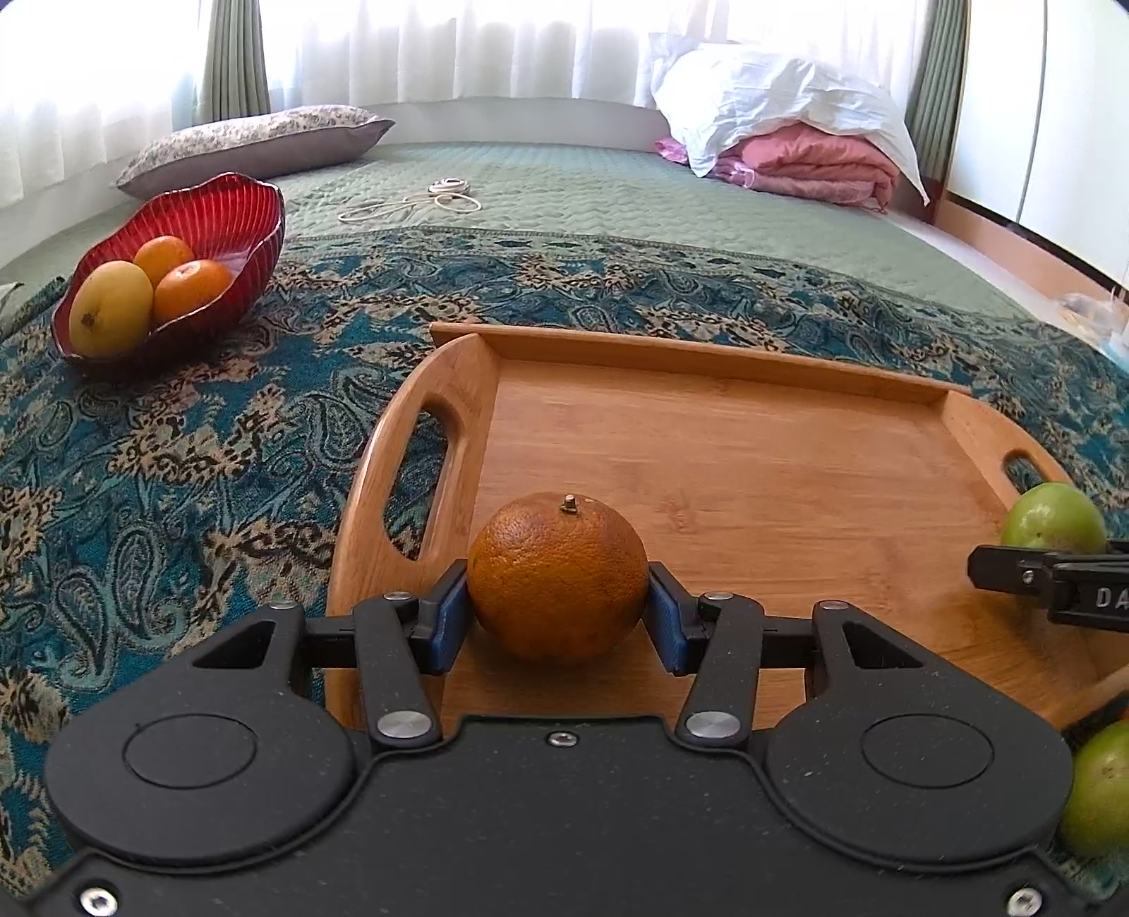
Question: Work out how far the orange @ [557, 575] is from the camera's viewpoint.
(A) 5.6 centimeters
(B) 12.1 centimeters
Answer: B

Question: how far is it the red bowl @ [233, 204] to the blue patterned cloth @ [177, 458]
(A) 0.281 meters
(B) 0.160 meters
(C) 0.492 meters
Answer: A

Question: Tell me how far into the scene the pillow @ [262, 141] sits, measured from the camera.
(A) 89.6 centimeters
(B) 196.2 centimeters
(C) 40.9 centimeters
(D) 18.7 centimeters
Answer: A

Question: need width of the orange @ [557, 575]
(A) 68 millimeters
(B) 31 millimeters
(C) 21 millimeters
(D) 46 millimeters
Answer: D

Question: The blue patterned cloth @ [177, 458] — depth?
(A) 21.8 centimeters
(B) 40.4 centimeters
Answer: A

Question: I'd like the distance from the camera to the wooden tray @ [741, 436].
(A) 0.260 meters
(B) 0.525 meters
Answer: A

